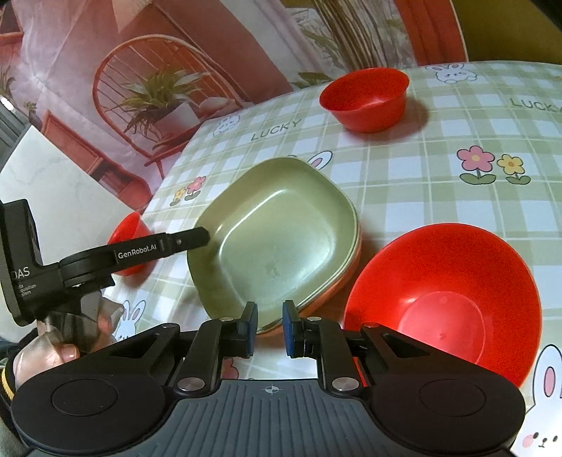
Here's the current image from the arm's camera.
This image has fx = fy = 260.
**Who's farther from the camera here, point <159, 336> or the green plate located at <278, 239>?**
the green plate located at <278, 239>

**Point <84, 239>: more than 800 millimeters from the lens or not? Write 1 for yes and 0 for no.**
1

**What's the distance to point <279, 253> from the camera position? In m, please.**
0.229 meters or so.

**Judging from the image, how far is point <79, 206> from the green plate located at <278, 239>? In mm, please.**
Estimated: 1124 millimeters.

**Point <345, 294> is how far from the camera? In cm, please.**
Estimated at 19.9 centimeters.

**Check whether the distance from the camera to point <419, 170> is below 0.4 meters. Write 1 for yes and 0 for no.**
1

